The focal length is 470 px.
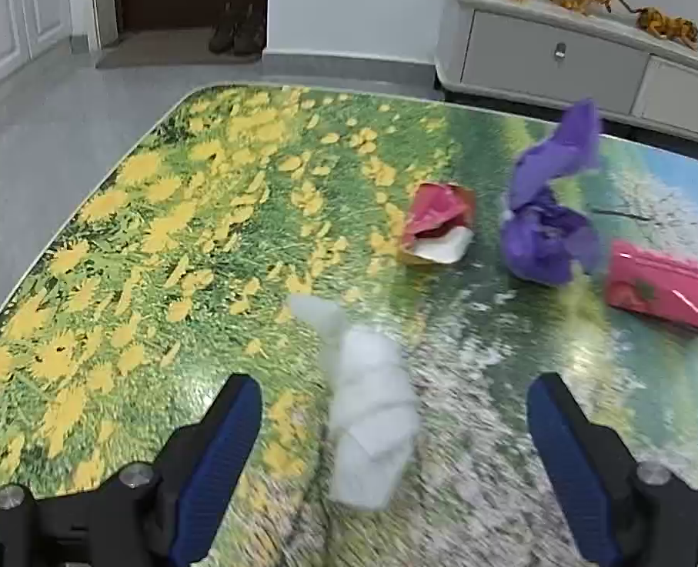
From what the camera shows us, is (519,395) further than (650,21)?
No

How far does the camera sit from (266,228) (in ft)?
0.844

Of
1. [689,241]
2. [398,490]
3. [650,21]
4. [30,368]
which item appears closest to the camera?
[398,490]

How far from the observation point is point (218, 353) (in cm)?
19.8

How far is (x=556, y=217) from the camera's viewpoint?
0.686 ft

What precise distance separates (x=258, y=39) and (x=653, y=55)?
145.0 centimetres

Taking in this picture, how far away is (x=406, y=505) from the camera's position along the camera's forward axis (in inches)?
6.07

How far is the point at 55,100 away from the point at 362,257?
182.1 cm

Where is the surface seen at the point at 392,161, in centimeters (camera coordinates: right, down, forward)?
(2.9, -8.2, 31.1)

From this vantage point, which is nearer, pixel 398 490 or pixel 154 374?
pixel 398 490

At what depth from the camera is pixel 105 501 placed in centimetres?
6.8

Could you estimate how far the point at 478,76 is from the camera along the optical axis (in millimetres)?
1243

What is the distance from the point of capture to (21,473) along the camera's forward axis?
14.7 cm

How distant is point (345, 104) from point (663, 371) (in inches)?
12.10

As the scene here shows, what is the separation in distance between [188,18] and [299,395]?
2.362m

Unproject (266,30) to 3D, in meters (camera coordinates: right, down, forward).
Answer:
(-0.311, -0.888, 1.490)

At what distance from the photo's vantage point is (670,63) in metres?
1.109
